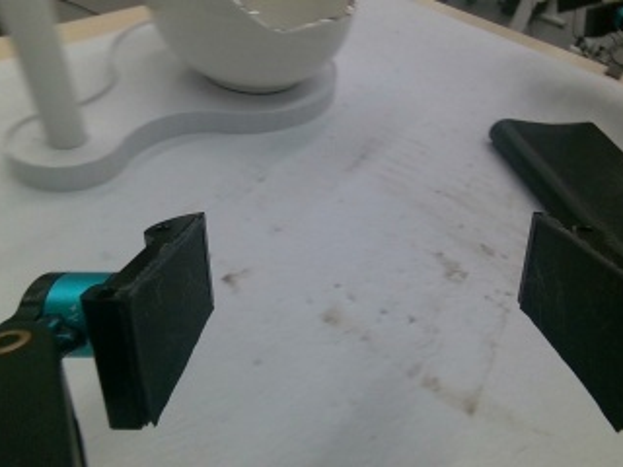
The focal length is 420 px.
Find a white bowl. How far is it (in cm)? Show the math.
Pixel: (257, 43)
Opposite edges: (170, 46), (339, 46)
Size in the image = 339 - 170 = 169 px
True size ≈ 10.7 cm
Depth = focal length × true size / size in the image = 420 × 10.7 / 169 = 26.6 cm
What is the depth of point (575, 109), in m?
0.407
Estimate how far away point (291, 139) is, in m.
0.287
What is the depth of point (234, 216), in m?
0.228
